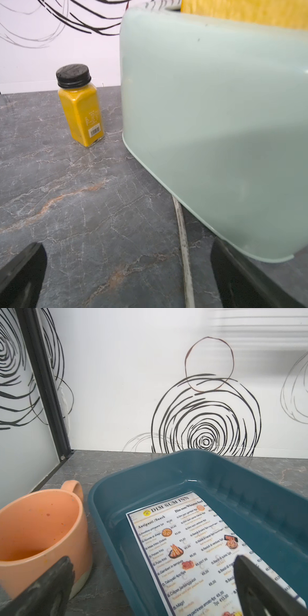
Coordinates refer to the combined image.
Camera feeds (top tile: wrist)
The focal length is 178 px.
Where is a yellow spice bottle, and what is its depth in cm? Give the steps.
Location: (80, 111)
Edge pixels: (63, 110), (98, 99)
Size in pixels = √((98 − 63)² + (110 − 99)²) = 37 px
Real size ≈ 5.3 cm
Depth = focal length × real size / size in pixels = 178 × 5.3 / 37 = 25.5 cm
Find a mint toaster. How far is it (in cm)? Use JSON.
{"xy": [250, 128], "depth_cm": 10.4}
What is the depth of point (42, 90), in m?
0.47
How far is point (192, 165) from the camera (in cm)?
15.6
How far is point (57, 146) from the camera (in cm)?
29.4
